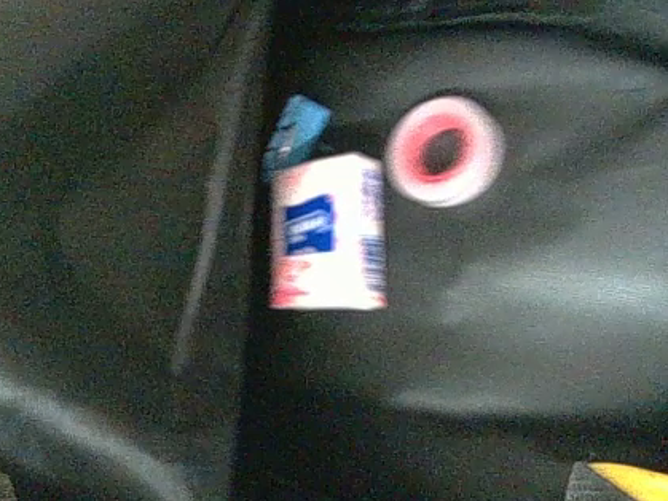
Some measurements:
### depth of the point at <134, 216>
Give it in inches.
7.5 inches.

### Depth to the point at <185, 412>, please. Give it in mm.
197 millimeters.

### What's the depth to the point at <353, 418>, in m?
0.319 meters.

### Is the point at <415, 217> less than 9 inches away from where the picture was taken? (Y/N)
N.

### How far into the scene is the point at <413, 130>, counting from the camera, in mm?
319 millimeters.

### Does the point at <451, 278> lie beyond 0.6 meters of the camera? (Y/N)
N.

